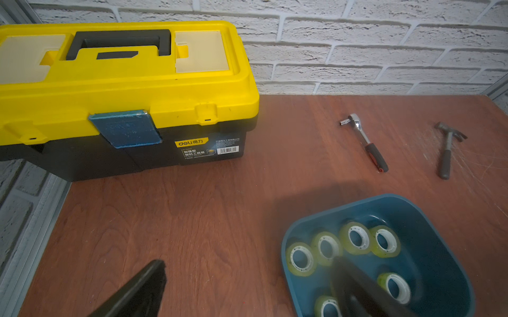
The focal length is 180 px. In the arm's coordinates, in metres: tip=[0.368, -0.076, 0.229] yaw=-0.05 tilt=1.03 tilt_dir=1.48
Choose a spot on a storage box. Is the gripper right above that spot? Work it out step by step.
Storage box: at (384, 195)
Going straight down, the gripper lands at: (240, 275)
Offset right in the picture ≈ 0.235 m
Offset up in the picture ≈ 0.105 m
Picture right, in the arm's axes = (cos(yaw), sin(yaw)) = (cos(-0.05), sin(-0.05)) = (0.999, -0.050)
Picture up, in the arm's axes = (-sin(yaw), cos(yaw)) = (0.050, 0.999)
Move = offset right × picture right + offset up × picture up = 0.235 × (0.999, -0.050) + 0.105 × (0.050, 0.999) = (0.240, 0.093) m
Goal = tip + move = (0.368, -0.076) + (0.240, 0.093) = (0.608, 0.017) m
Length of the move = √(0.240² + 0.093²) = 0.257 m
Lined up (within 0.02 m)? 0.257 ≥ 0.02, so no
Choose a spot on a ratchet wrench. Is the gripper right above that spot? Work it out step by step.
Ratchet wrench: at (376, 157)
Going straight down, the gripper lands at: (240, 275)
Offset right in the picture ≈ 0.297 m
Offset up in the picture ≈ 0.212 m
Picture right, in the arm's axes = (cos(yaw), sin(yaw)) = (cos(-0.05), sin(-0.05)) = (0.999, -0.050)
Picture up, in the arm's axes = (-sin(yaw), cos(yaw)) = (0.050, 0.999)
Move = offset right × picture right + offset up × picture up = 0.297 × (0.999, -0.050) + 0.212 × (0.050, 0.999) = (0.307, 0.197) m
Goal = tip + move = (0.368, -0.076) + (0.307, 0.197) = (0.675, 0.121) m
Length of the move = √(0.307² + 0.197²) = 0.365 m
Lined up (within 0.02 m)? 0.365 ≥ 0.02, so no
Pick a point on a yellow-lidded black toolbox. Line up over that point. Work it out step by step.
Yellow-lidded black toolbox: at (123, 82)
Going straight down, the gripper lands at: (240, 275)
Offset right in the picture ≈ -0.146 m
Offset up in the picture ≈ 0.178 m
Picture right, in the arm's axes = (cos(yaw), sin(yaw)) = (cos(-0.05), sin(-0.05)) = (0.999, -0.050)
Picture up, in the arm's axes = (-sin(yaw), cos(yaw)) = (0.050, 0.999)
Move = offset right × picture right + offset up × picture up = -0.146 × (0.999, -0.050) + 0.178 × (0.050, 0.999) = (-0.137, 0.185) m
Goal = tip + move = (0.368, -0.076) + (-0.137, 0.185) = (0.231, 0.109) m
Length of the move = √((-0.137)² + 0.185²) = 0.230 m
Already lined up (within 0.02 m)? 0.230 ≥ 0.02, so no
